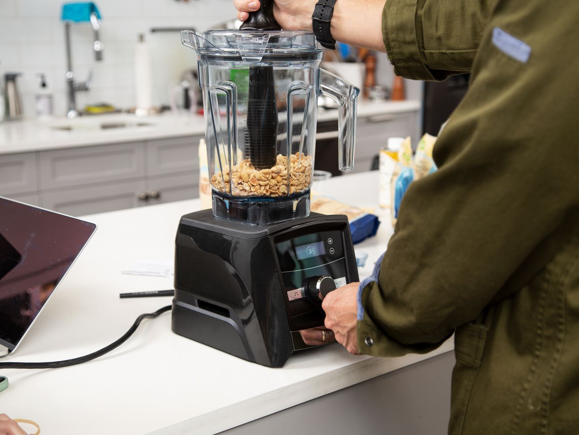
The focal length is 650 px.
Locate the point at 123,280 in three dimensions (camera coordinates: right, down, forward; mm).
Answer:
(-315, 120, 1228)

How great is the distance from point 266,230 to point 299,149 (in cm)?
21

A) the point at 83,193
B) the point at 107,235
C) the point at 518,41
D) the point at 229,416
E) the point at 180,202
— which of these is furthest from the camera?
the point at 83,193

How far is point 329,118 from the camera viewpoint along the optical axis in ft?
11.0

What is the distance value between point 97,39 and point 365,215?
236 centimetres

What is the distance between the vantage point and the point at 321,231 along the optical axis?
101 centimetres

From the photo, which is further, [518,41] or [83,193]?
[83,193]

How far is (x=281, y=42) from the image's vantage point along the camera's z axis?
0.98 metres

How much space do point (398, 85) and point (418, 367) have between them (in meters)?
3.14

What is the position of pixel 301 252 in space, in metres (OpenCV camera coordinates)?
(0.02, 0.05, 0.98)

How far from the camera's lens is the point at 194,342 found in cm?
100

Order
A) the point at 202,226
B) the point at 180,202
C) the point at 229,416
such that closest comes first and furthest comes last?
the point at 229,416 → the point at 202,226 → the point at 180,202

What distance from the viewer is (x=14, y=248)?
1.05 meters

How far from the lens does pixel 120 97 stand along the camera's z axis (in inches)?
139

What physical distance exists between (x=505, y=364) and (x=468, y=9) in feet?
1.86

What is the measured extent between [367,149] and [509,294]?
2.93 m

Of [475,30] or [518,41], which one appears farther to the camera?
[475,30]

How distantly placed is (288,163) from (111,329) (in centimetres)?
38

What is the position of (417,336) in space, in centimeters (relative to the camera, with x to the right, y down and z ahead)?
(15, 14, 77)

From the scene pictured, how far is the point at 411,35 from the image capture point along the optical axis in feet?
3.44

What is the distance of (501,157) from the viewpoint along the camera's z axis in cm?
64

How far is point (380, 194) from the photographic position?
70.0 inches

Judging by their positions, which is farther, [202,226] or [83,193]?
[83,193]
